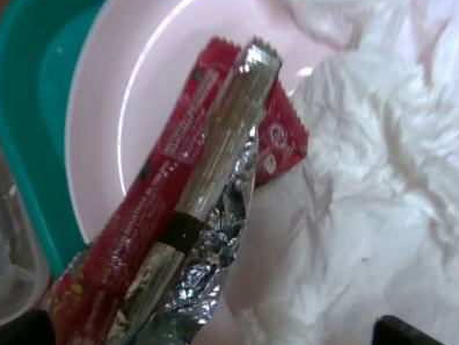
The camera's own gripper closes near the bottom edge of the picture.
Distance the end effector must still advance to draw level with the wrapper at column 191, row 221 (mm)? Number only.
27
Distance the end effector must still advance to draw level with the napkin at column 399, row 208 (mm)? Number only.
62
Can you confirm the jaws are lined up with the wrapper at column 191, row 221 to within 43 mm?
yes
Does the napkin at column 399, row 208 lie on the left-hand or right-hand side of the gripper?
right
